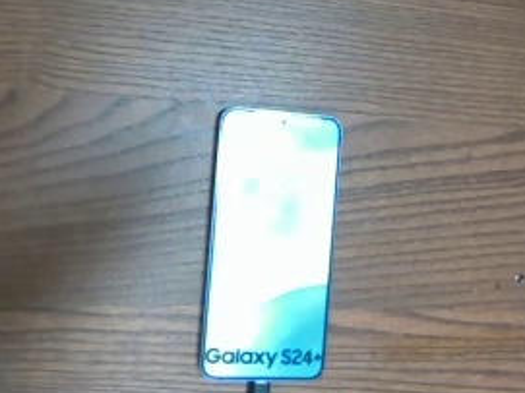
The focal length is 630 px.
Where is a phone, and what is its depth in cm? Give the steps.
Location: (277, 146)
Edges: (261, 380), (281, 111)
Size in the image = √((281 - 261)² + (380 - 111)²) = 270 px
True size ≈ 15.8 cm
Distance = focal length · true size / size in the image = 630 · 15.8 / 270 = 36.9 cm
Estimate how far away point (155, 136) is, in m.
0.369
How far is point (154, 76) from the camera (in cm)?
37.0
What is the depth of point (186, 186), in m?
0.371
